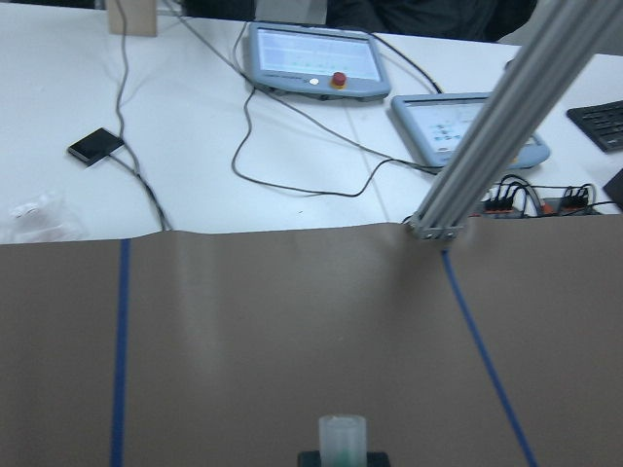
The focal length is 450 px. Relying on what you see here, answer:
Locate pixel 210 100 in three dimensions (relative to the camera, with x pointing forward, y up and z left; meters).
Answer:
(0.867, 0.259, 0.193)

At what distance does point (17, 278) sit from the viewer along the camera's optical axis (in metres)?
0.468

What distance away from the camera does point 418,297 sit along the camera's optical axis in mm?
561

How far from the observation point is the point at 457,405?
0.487 m

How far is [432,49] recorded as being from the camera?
1.164 meters

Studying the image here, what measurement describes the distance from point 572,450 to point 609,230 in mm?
388

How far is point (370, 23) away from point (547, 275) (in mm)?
1013

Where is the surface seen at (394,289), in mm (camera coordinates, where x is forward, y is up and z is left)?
(560, -67, -103)

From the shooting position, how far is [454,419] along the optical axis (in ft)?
1.562

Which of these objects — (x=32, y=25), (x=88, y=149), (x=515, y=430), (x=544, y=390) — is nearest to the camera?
(x=515, y=430)

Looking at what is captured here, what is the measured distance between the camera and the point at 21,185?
26.10 inches

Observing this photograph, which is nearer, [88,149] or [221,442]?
[221,442]

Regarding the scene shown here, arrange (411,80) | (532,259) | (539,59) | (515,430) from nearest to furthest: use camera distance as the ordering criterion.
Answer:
(539,59) < (515,430) < (532,259) < (411,80)

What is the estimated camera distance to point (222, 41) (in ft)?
3.256

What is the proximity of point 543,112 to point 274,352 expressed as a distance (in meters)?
0.376

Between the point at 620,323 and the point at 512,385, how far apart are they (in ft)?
0.705

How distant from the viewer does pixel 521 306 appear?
58.6 centimetres

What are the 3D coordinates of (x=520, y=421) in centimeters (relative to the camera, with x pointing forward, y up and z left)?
(49.0, -20.3, -22.7)

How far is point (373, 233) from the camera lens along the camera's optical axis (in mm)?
608

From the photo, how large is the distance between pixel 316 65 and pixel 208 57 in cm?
22.7

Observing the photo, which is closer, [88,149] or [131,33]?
[88,149]

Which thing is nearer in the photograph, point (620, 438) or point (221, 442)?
point (221, 442)

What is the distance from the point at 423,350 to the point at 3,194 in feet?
2.022
